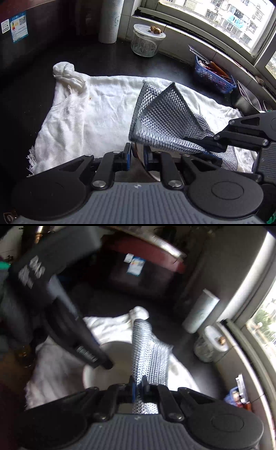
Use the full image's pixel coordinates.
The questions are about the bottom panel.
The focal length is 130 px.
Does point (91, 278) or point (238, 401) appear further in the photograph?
point (91, 278)

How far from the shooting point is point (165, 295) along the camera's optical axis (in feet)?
1.547

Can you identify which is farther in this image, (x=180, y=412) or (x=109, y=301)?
(x=109, y=301)

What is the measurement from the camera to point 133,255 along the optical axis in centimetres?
32.1

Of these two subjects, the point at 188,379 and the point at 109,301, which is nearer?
the point at 188,379

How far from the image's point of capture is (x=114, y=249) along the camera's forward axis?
306mm

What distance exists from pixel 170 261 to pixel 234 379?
1.429 feet

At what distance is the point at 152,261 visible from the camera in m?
0.344

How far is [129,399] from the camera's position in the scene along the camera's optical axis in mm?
93

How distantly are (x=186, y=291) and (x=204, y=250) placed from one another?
237 millimetres

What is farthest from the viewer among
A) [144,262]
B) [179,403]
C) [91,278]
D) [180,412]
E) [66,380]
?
[91,278]

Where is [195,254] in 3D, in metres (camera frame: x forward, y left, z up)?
(0.448, -0.270, 0.443)

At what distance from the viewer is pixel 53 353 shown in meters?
0.222

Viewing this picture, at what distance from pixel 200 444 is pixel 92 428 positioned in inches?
1.71

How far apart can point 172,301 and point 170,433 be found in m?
0.542

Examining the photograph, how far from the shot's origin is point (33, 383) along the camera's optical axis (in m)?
0.169

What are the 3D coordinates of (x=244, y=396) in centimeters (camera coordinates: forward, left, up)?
(25.0, -29.6, -13.5)

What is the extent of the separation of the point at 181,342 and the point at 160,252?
304 mm

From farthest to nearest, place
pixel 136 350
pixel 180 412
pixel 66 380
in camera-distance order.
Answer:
pixel 66 380 → pixel 136 350 → pixel 180 412

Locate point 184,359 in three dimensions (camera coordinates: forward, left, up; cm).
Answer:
(35.2, -13.1, -3.3)

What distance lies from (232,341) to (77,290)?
58.5 cm

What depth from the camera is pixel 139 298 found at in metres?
0.466

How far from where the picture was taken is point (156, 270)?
37.4cm
